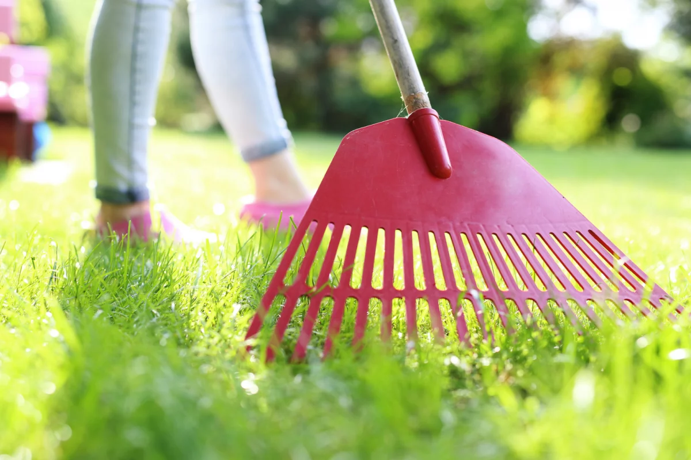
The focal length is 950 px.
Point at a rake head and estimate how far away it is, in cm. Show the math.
Pixel: (444, 242)
Edge pixels: (296, 235), (669, 297)
Apparent size = √((669 - 296)² + (297 - 235)²) = 378 px
True size ≈ 50.2 cm
Depth = focal length × true size / apparent size = 950 × 50.2 / 378 = 126.2 cm
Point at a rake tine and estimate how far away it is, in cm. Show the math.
Pixel: (302, 277)
Edge pixels: (278, 343), (322, 221)
Apparent size = √((322 - 278)² + (343 - 221)²) = 130 px
True size ≈ 16.3 cm
Depth = focal length × true size / apparent size = 950 × 16.3 / 130 = 119.1 cm
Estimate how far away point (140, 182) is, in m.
1.54
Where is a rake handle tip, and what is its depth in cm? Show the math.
Pixel: (431, 141)
Edge pixels: (419, 109), (445, 178)
Apparent size = √((445 - 419)² + (178 - 109)²) = 74 px
True size ≈ 10.0 cm
Depth = focal length × true size / apparent size = 950 × 10.0 / 74 = 128.4 cm
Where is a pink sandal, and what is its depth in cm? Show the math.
Pixel: (147, 231)
Edge pixels: (96, 225), (216, 236)
Apparent size = √((216 - 96)² + (236 - 225)²) = 121 px
True size ≈ 19.8 cm
Depth = focal length × true size / apparent size = 950 × 19.8 / 121 = 155.5 cm
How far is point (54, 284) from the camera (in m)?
1.27
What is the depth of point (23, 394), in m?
0.98
